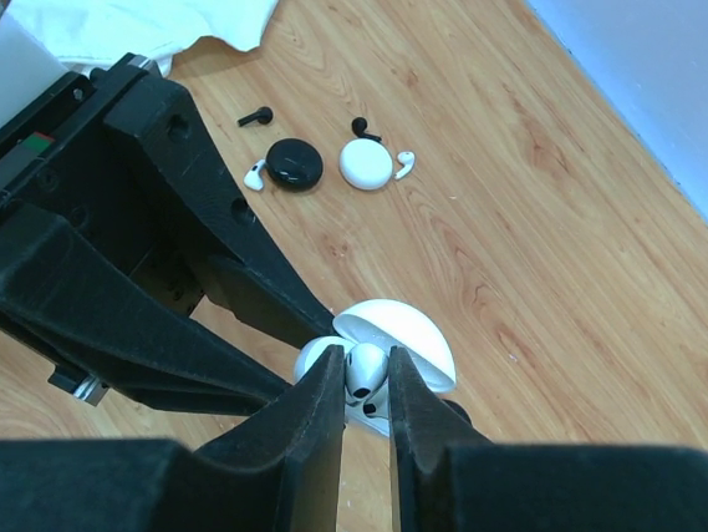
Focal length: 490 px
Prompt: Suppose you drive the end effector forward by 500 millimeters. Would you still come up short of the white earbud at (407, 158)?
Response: no

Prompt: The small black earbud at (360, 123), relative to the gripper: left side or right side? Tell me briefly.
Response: That's left.

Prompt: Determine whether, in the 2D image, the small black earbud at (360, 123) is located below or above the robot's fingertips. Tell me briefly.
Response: In the 2D image, the small black earbud at (360, 123) is above the robot's fingertips.

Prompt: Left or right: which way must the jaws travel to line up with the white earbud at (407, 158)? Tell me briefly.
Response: right

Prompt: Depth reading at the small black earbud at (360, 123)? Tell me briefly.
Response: Roughly 458 millimeters.

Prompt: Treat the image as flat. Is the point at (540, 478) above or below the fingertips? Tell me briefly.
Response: In the image, the point at (540, 478) is below the fingertips.

